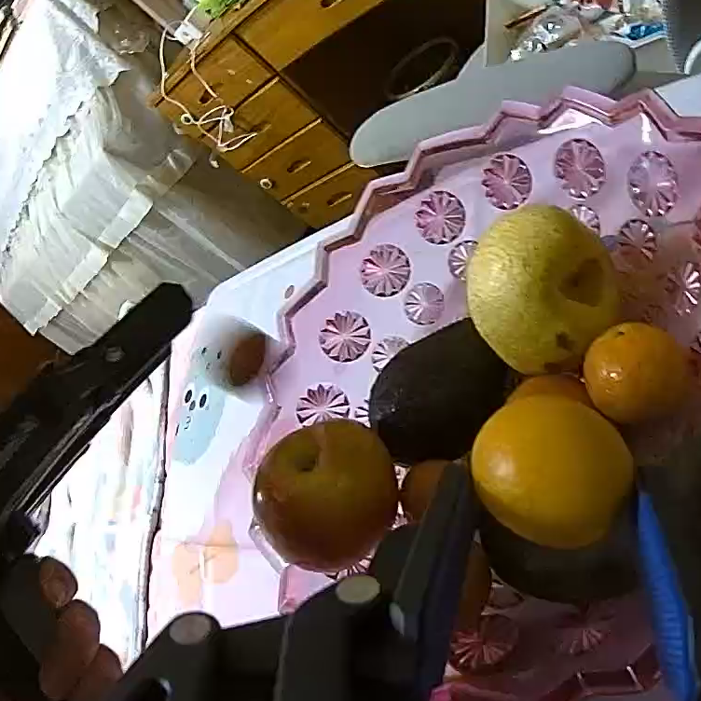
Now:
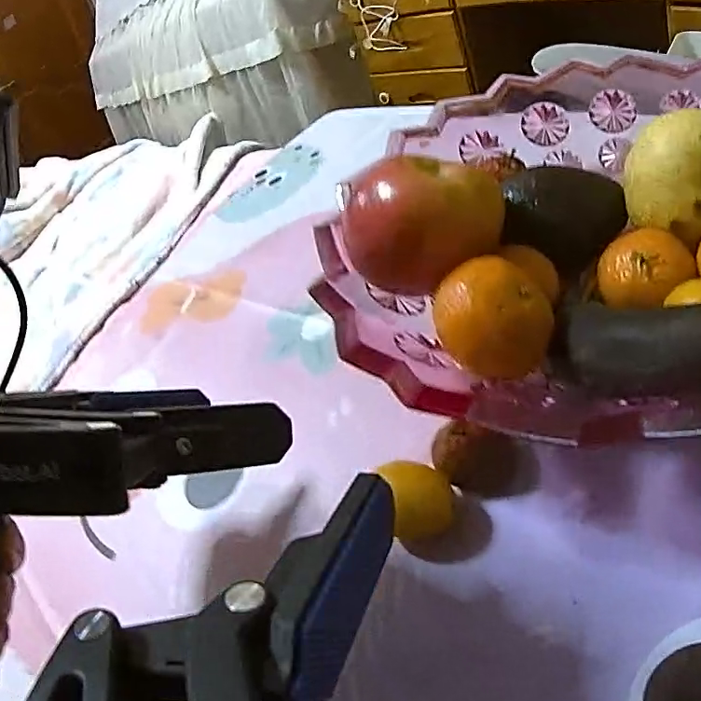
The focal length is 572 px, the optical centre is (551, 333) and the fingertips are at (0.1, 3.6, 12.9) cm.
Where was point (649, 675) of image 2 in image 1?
out of view
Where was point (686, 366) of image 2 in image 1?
[629, 565]
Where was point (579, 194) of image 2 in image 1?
[445, 355]
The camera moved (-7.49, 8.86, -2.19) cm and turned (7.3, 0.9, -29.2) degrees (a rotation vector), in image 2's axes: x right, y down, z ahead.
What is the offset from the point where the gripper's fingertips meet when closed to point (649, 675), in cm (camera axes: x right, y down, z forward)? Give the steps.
Match in image 1: out of view, so can't triangulate
Depth by eye ≈ 16.4 cm
Right of the camera ≈ 3.3 cm
Down from the camera ≈ 11.4 cm
Offset = (right, down, depth) - fingertips = (3.3, 11.4, 16.4) - (0.1, 3.6, 12.9) = (3.2, 7.8, 3.5) cm
Between the fingers? no
